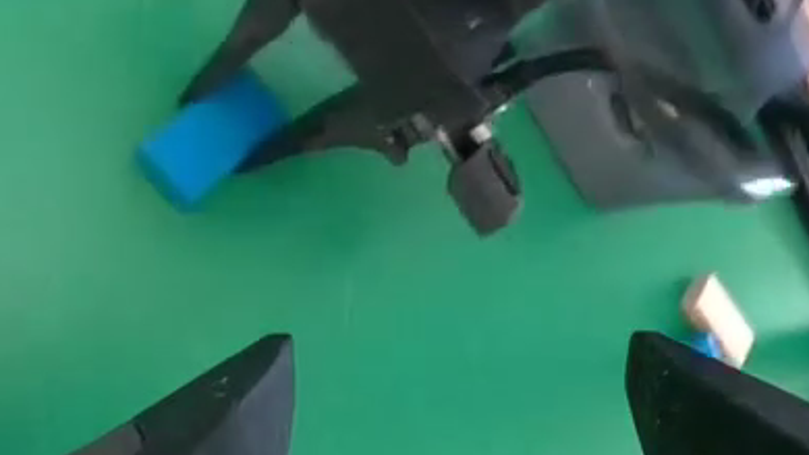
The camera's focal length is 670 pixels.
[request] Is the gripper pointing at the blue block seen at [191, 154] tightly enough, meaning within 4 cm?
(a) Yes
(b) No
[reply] b
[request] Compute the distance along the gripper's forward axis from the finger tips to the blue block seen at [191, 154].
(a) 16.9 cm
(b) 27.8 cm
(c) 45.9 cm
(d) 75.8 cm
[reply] a
